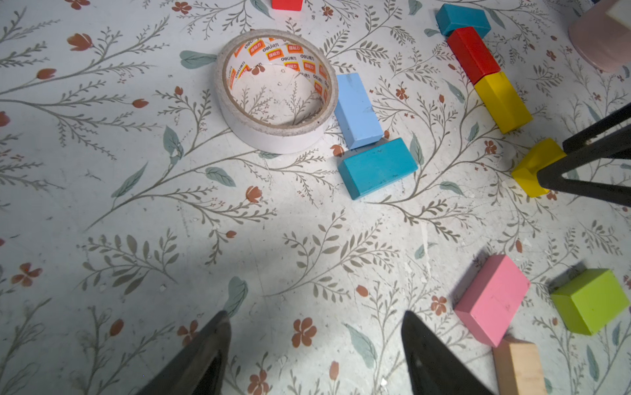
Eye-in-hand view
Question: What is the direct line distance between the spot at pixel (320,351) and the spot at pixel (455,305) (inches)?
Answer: Around 4.4 inches

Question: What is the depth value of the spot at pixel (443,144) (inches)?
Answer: Around 8.5 inches

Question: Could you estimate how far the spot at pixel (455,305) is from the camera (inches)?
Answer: Around 6.8 inches

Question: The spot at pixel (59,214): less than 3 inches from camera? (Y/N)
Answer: N

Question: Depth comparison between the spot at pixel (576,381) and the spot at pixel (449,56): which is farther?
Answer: The spot at pixel (449,56)

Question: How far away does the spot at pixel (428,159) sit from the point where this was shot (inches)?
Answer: Around 8.1 inches

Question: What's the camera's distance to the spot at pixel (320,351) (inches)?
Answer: Around 5.6 inches

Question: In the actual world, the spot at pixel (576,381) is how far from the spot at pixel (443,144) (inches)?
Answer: Around 8.2 inches

